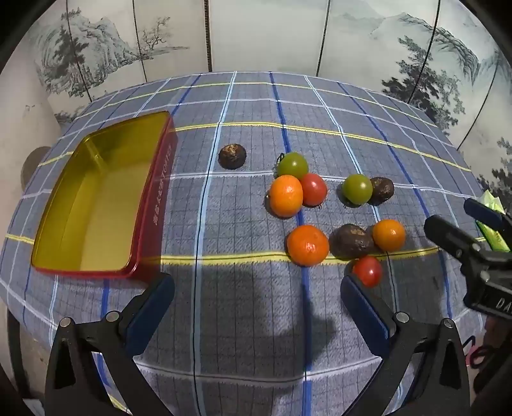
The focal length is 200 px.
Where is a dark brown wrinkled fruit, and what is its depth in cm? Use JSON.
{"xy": [232, 155], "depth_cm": 22.7}
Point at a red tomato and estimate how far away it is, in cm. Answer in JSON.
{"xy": [367, 268], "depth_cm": 15.1}
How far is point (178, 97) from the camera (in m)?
0.367
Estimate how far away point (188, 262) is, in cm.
17.6
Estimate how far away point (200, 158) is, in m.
0.252
